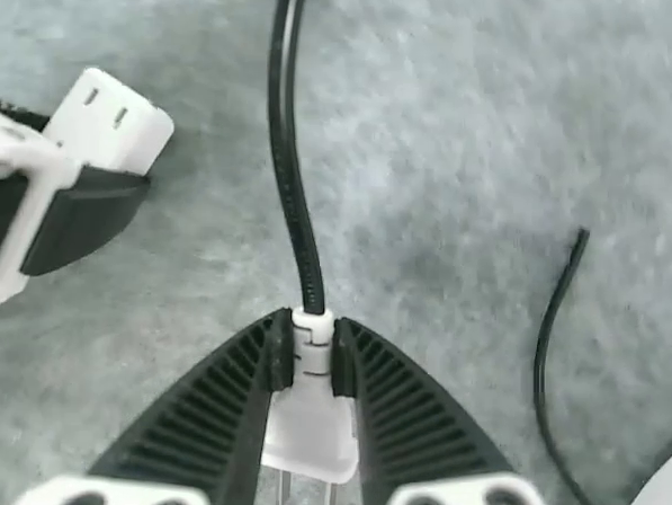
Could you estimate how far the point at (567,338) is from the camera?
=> 214 millimetres
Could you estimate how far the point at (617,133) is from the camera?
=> 215 millimetres
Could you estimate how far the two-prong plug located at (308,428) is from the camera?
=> 139 millimetres
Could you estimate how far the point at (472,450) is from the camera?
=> 86 millimetres
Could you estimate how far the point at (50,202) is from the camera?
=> 133 millimetres
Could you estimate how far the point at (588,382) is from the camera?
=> 215 millimetres
